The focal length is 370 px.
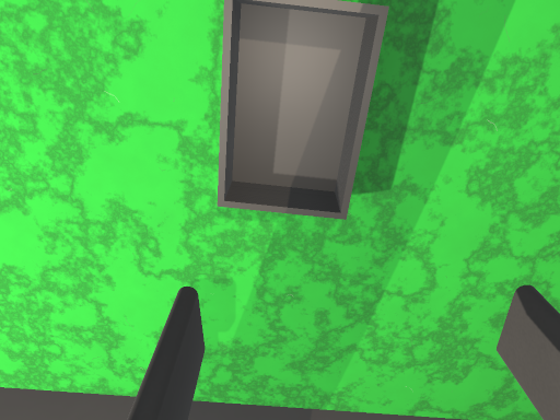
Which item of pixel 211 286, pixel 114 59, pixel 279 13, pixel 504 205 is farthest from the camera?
pixel 211 286

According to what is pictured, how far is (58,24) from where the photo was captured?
0.329 m

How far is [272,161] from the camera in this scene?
1.232 ft

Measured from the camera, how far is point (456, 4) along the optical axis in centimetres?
31.5

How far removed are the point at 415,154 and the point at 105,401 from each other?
0.618 m

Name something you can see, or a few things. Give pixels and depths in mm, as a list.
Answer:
- bin (295,103): 350 mm

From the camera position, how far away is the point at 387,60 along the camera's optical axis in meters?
0.335

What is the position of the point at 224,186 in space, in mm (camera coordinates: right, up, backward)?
(-50, 21, -333)

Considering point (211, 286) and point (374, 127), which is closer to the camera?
point (374, 127)

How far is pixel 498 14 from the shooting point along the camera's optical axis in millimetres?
318

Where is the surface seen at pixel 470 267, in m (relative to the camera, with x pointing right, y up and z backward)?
(0.220, -0.066, -0.427)

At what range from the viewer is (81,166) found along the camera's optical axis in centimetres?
38.6

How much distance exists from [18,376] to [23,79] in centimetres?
41.9

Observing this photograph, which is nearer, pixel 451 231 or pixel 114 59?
pixel 114 59

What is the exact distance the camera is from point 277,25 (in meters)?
0.323

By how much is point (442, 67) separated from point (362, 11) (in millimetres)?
110

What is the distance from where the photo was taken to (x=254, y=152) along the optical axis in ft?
1.220

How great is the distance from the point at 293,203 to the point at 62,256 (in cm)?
28.8
